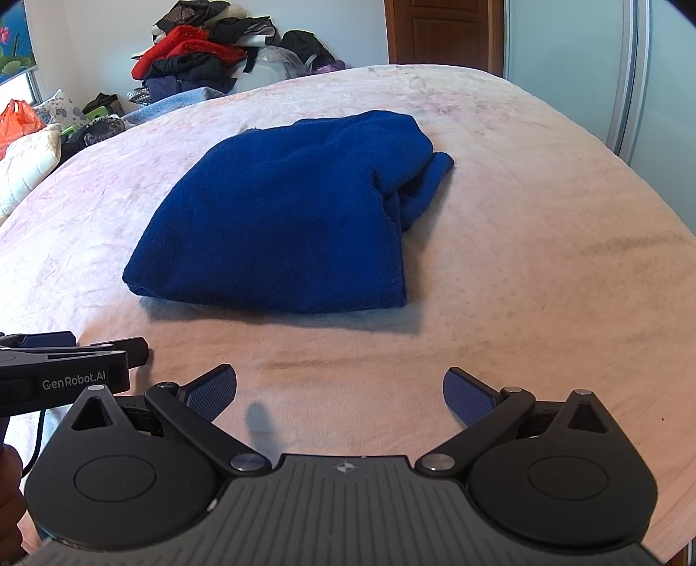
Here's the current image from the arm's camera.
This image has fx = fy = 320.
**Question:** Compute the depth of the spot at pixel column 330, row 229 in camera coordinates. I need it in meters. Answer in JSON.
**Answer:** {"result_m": 0.197}

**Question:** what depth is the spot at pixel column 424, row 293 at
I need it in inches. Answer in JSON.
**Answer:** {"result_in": 7.6}

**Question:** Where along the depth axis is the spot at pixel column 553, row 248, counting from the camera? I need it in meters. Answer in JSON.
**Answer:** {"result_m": 0.203}

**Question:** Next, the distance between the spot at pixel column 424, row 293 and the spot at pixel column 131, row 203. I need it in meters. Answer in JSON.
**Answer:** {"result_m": 0.375}

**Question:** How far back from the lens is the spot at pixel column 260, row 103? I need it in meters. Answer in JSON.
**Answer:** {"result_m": 0.560}

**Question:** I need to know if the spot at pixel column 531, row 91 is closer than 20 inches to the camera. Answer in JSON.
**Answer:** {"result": false}

